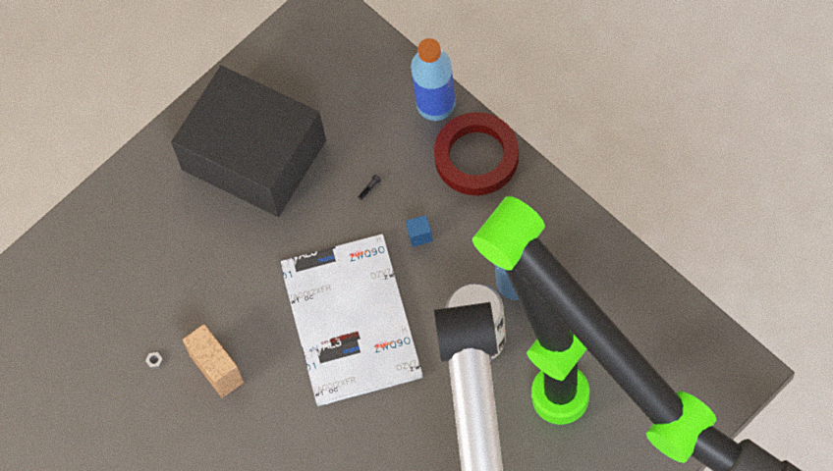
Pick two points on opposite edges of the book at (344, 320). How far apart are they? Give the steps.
Physical span ~ 14.1 cm
Opposite edges: (298, 333), (402, 305)
Span in pixels = sqrt((402 - 298)**2 + (333 - 305)**2) = 108 px
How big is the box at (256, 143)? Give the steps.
Physical span ~ 17.6 cm
Opposite edges: (190, 111), (307, 168)
Span in pixels = sqrt((307 - 190)**2 + (168 - 111)**2) = 130 px
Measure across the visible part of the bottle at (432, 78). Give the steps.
Physical span ~ 5.1 cm
Opposite edges: (413, 81), (451, 77)
Span in pixels = sqrt((451 - 413)**2 + (81 - 77)**2) = 38 px
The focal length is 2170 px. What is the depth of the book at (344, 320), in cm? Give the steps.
Depth = focal length * physical span / span in pixels = 2170 * 14.1 / 108 = 283.3 cm
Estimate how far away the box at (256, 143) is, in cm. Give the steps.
Depth = focal length * physical span / span in pixels = 2170 * 17.6 / 130 = 293.8 cm
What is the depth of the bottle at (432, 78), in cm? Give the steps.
Depth = focal length * physical span / span in pixels = 2170 * 5.1 / 38 = 291.2 cm
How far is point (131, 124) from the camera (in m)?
4.026
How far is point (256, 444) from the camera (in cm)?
282.3
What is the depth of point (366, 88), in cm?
301.9
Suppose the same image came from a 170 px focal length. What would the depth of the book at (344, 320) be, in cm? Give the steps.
Depth = focal length * physical span / span in pixels = 170 * 14.1 / 108 = 22.2 cm
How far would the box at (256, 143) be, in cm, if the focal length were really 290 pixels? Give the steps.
Depth = focal length * physical span / span in pixels = 290 * 17.6 / 130 = 39.3 cm
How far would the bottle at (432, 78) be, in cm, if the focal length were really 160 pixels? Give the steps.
Depth = focal length * physical span / span in pixels = 160 * 5.1 / 38 = 21.5 cm
